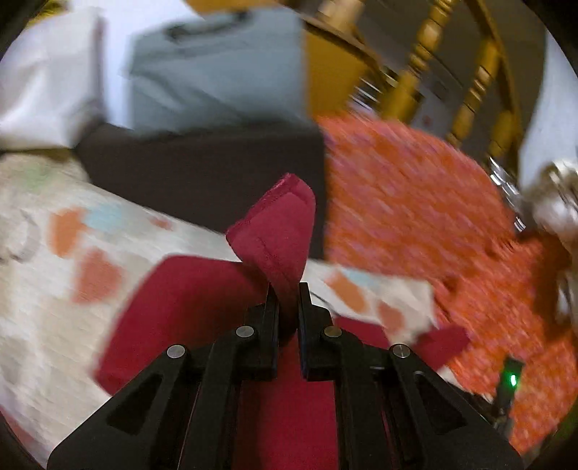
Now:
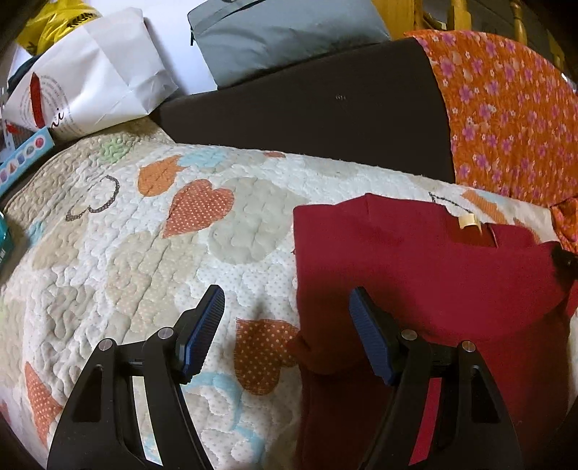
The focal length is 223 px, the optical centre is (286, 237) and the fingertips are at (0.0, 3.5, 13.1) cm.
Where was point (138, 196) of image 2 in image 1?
[49, 253]
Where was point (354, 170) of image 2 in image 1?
[223, 254]
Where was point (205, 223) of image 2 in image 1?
[96, 295]
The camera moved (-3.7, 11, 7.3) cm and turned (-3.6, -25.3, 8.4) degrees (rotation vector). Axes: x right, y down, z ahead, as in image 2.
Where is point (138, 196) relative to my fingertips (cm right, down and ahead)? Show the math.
Same point in image 1: (49, 253)
Lens distortion: too large to triangulate
Depth ~ 26.1 cm
Right of the camera ~ -20.9 cm
Down from the camera ~ -5.8 cm
From the fingertips = (right, down, depth) - fingertips = (-20.9, -5.8, 26.1) - (0.0, 3.5, 13.1) = (-20.9, -9.3, 13.0) cm
Is that point where the fingertips would close? no
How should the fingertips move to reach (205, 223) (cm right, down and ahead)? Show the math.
Same point in image 1: (96, 295)
Lens distortion: too large to triangulate
Depth ~ 23.5 cm
Right of the camera ~ -9.0 cm
Down from the camera ~ -1.6 cm
From the fingertips = (right, down, depth) - fingertips = (-9.0, -1.6, 23.5) - (0.0, 3.5, 13.1) = (-9.0, -5.1, 10.4) cm
Is that point where the fingertips would close? no
